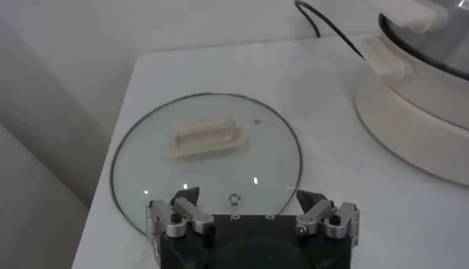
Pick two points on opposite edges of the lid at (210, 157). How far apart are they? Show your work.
True span ~ 27.5 cm
Opposite edges: (111, 171), (299, 145)
Span in pixels = sqrt((299 - 111)**2 + (171 - 145)**2) = 190 px
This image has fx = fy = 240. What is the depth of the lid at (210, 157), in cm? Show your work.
Distance = focal length * true span / span in pixels = 240 * 27.5 / 190 = 34.7 cm
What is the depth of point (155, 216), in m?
0.160
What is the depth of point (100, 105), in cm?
66.1
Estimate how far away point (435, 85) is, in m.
0.265
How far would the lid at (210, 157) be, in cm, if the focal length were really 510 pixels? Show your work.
Distance = focal length * true span / span in pixels = 510 * 27.5 / 190 = 73.8 cm
